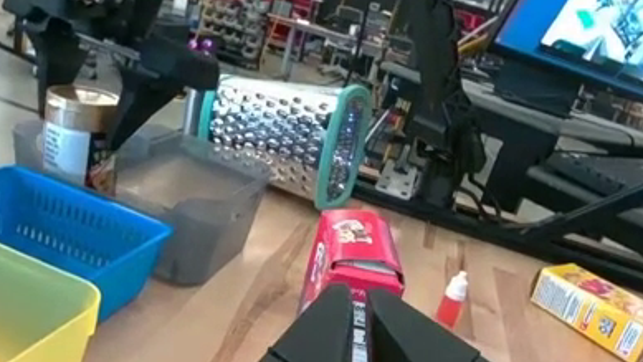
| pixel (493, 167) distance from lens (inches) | 43 |
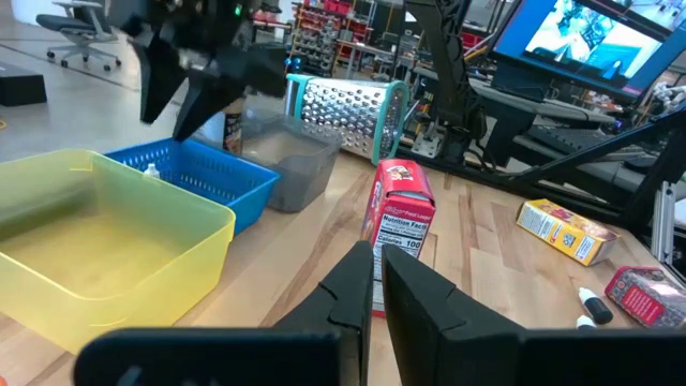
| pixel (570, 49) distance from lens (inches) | 41 |
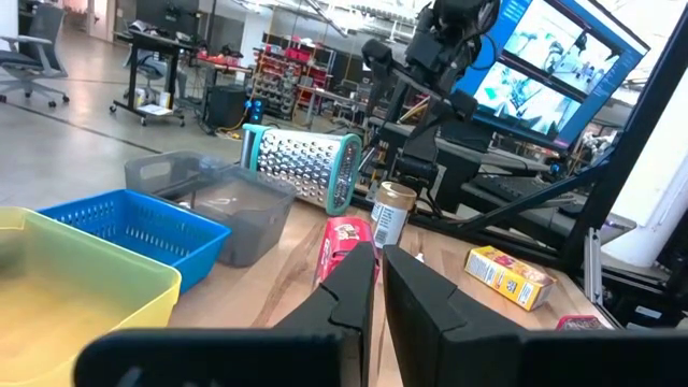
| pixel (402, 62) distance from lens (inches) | 20 |
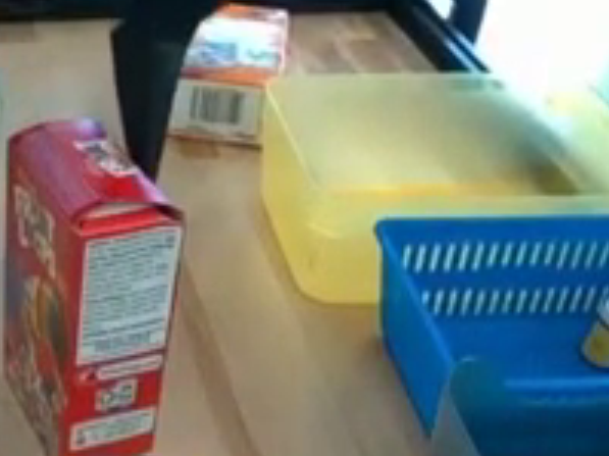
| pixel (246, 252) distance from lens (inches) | 21 |
